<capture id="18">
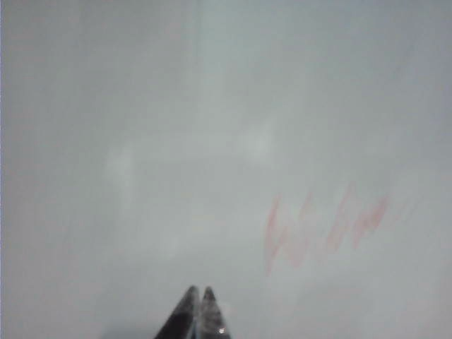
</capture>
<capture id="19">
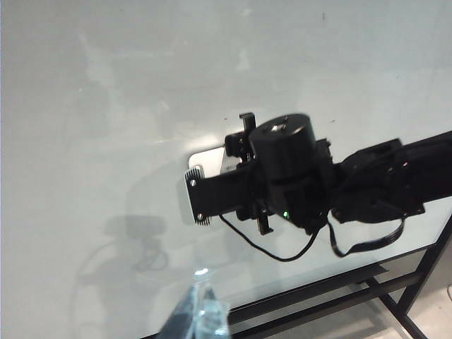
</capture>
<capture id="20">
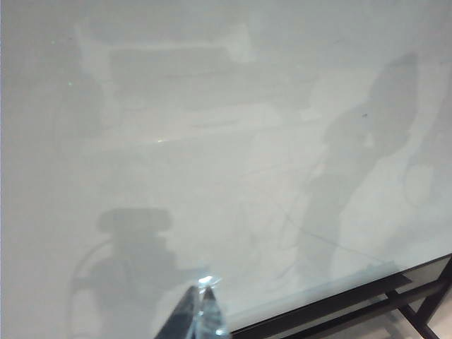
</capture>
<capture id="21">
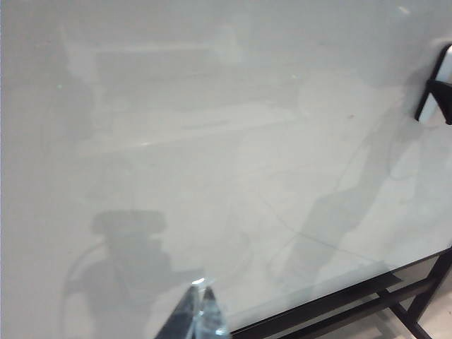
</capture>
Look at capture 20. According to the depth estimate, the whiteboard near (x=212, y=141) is 40.8 centimetres from the camera.
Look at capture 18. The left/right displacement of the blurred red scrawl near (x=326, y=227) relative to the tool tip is 12.0 centimetres right.
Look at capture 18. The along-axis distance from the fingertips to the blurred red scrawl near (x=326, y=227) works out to 23.8 centimetres.
